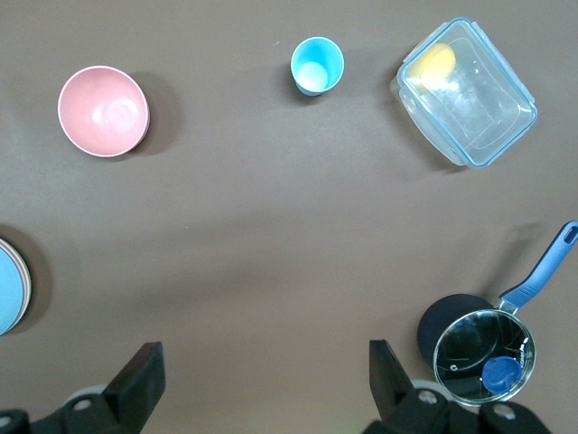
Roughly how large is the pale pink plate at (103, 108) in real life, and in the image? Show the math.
Real span ~ 13.7 cm
Opposite edges: (64, 130), (142, 91)
Apparent span = sqrt((142 - 64)**2 + (130 - 91)**2) = 87 px
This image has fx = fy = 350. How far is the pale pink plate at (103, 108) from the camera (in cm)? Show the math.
Distance = focal length * real span / apparent span = 350 * 13.7 / 87 = 55.1 cm
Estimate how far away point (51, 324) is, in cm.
62.8
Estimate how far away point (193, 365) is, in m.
0.647
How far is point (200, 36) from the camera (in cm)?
56.3
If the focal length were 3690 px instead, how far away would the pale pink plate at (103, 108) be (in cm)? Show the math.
Distance = focal length * real span / apparent span = 3690 * 13.7 / 87 = 581.1 cm
